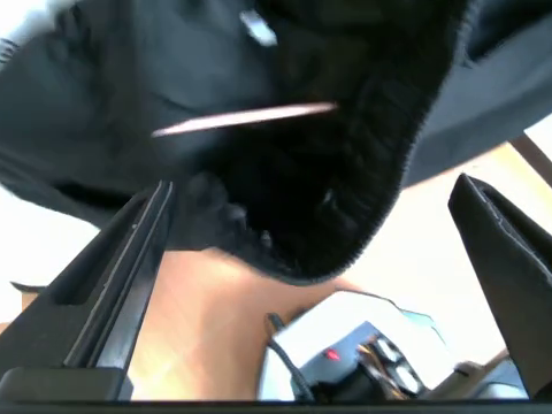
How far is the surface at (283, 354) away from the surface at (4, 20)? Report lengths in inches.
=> approx. 35.4 inches
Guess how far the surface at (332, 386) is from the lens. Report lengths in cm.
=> approx. 99.8 centimetres
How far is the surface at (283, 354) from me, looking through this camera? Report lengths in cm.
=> approx. 99.5 centimetres
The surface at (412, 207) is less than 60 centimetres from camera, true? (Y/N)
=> N
